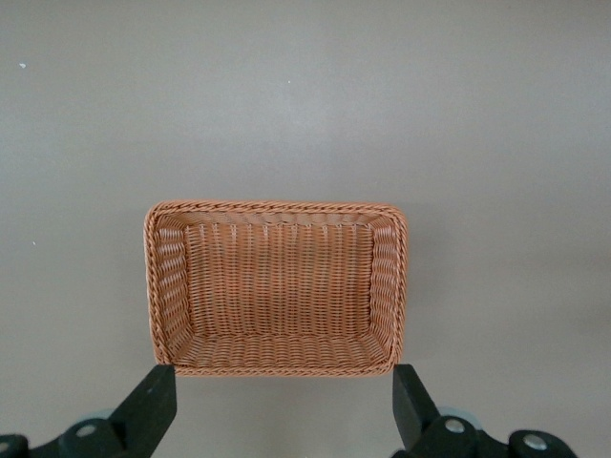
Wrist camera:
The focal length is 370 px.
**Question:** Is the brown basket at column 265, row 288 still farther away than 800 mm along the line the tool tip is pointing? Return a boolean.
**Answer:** false

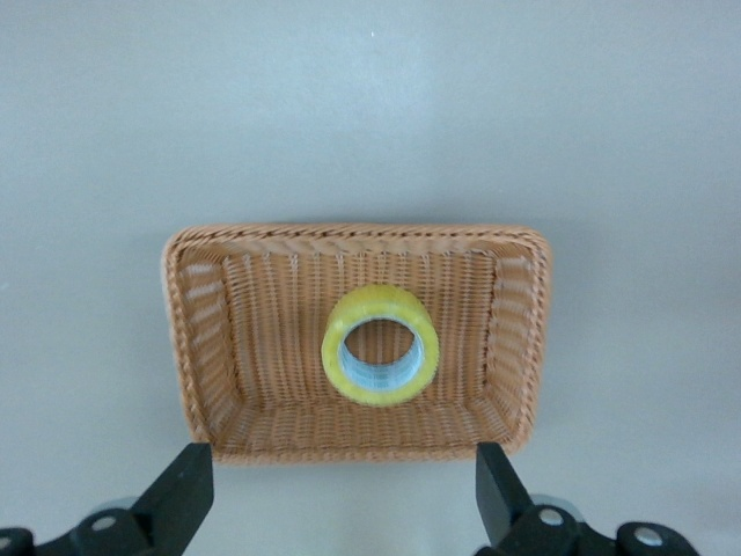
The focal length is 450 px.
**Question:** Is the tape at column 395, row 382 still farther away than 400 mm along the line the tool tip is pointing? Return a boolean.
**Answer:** false

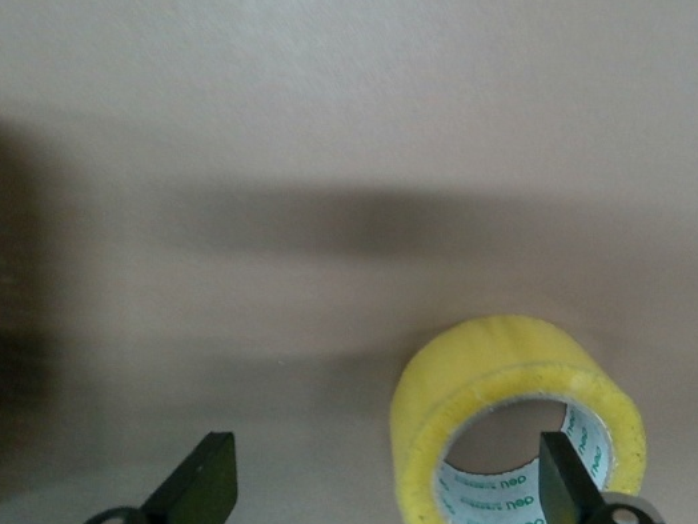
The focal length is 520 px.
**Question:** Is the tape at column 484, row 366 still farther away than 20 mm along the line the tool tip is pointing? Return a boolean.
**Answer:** true

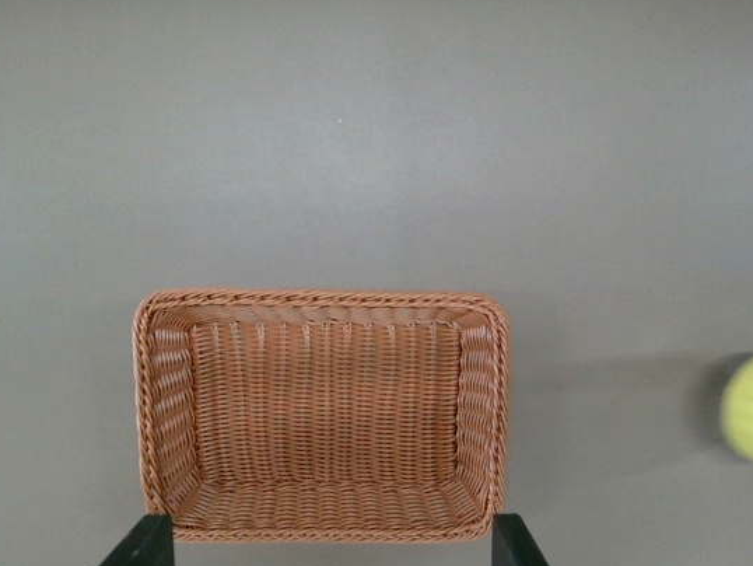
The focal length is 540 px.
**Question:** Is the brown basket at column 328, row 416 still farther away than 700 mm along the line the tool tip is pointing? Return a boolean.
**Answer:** false

